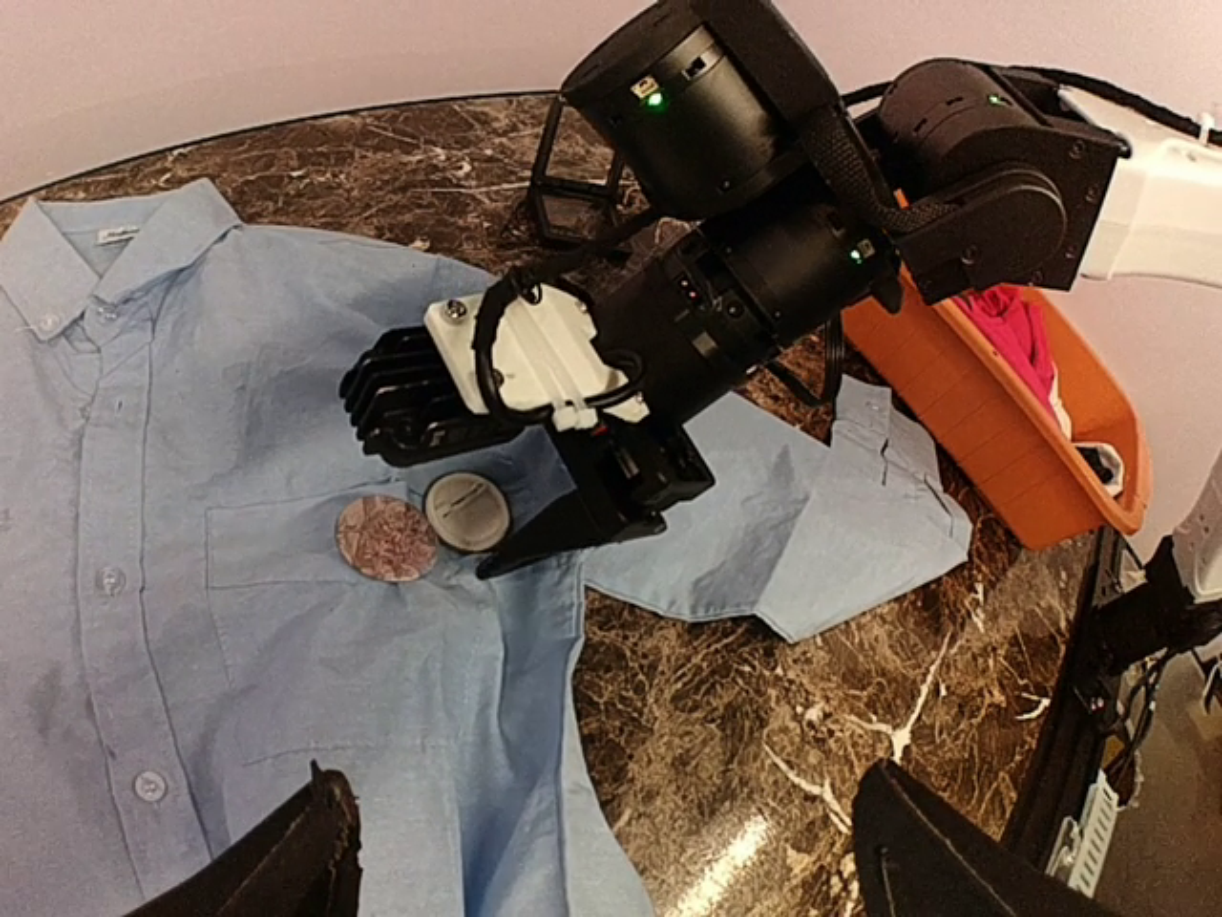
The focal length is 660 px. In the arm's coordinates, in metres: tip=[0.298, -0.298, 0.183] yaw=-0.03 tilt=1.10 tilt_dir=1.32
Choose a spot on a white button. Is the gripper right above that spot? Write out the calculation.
White button: at (149, 784)
Where the gripper would land: (449, 842)
Gap right in the picture ~ -0.111 m
Gap up in the picture ~ 0.002 m
Picture right, in the arm's axes = (cos(yaw), sin(yaw)) = (cos(-0.03), sin(-0.03)) = (1.000, -0.030)
Picture up, in the arm's axes = (-sin(yaw), cos(yaw)) = (0.030, 1.000)
Move = gap right * picture right + gap up * picture up = -0.111 * (1.000, -0.030) + 0.002 * (0.030, 1.000) = (-0.111, 0.005) m
Goal = tip + move = (0.298, -0.298) + (-0.111, 0.005) = (0.187, -0.293) m
Length of the move = sqrt((-0.111)**2 + 0.005**2) = 0.111 m
Lined up (within 0.02 m)? 0.111 >= 0.02, so no
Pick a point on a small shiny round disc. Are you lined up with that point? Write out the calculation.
Small shiny round disc: at (384, 535)
Where the gripper would land: (449, 842)
Gap right in the picture ~ -0.036 m
Gap up in the picture ~ 0.114 m
Picture right, in the arm's axes = (cos(yaw), sin(yaw)) = (cos(-0.03), sin(-0.03)) = (1.000, -0.030)
Picture up, in the arm's axes = (-sin(yaw), cos(yaw)) = (0.030, 1.000)
Move = gap right * picture right + gap up * picture up = -0.036 * (1.000, -0.030) + 0.114 * (0.030, 1.000) = (-0.033, 0.115) m
Goal = tip + move = (0.298, -0.298) + (-0.033, 0.115) = (0.265, -0.183) m
Length of the move = sqrt((-0.033)**2 + 0.115**2) = 0.120 m
Lined up (within 0.02 m)? 0.120 >= 0.02, so no
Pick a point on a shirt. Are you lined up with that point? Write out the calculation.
Shirt: at (197, 650)
Where the gripper would land: (449, 842)
Gap right in the picture ~ -0.104 m
Gap up in the picture ~ 0.058 m
Picture right, in the arm's axes = (cos(yaw), sin(yaw)) = (cos(-0.03), sin(-0.03)) = (1.000, -0.030)
Picture up, in the arm's axes = (-sin(yaw), cos(yaw)) = (0.030, 1.000)
Move = gap right * picture right + gap up * picture up = -0.104 * (1.000, -0.030) + 0.058 * (0.030, 1.000) = (-0.102, 0.061) m
Goal = tip + move = (0.298, -0.298) + (-0.102, 0.061) = (0.196, -0.237) m
Length of the move = sqrt((-0.102)**2 + 0.061**2) = 0.119 m
Lined up (within 0.02 m)? 0.119 >= 0.02, so no
